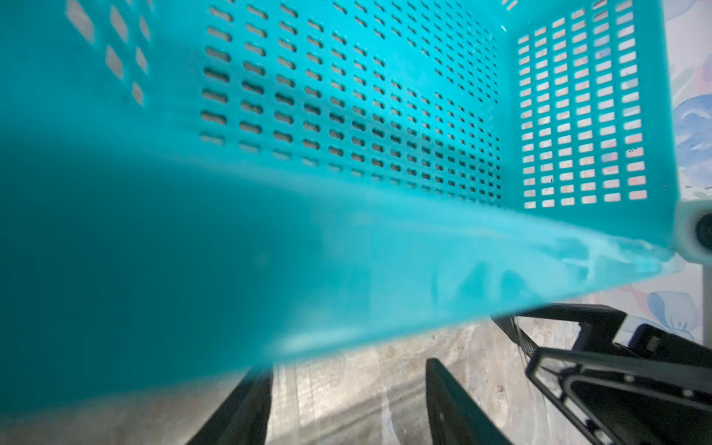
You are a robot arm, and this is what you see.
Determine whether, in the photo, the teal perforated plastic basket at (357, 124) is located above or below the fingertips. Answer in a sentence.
In the photo, the teal perforated plastic basket at (357, 124) is above the fingertips.
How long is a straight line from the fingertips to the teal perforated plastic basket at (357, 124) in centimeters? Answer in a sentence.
It measures 12.3 centimetres.
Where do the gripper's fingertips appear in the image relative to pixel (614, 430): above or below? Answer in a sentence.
In the image, the gripper's fingertips are above pixel (614, 430).
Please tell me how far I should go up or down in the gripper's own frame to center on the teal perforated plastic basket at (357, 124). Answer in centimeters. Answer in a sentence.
Shift 7.2 centimetres up.
